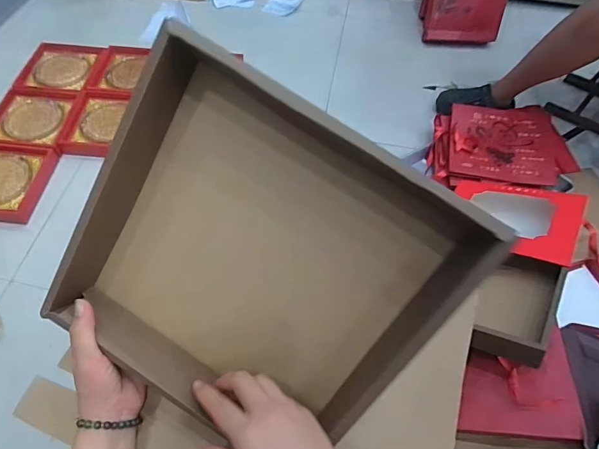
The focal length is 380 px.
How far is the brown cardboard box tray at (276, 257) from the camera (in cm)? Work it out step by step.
Edges: (142, 70), (482, 285)
Actual size ~ 39.8 cm
Apparent size = sqrt((482 - 142)**2 + (285 - 70)**2) = 402 px
Distance = focal length * actual size / apparent size = 380 * 39.8 / 402 = 37.6 cm
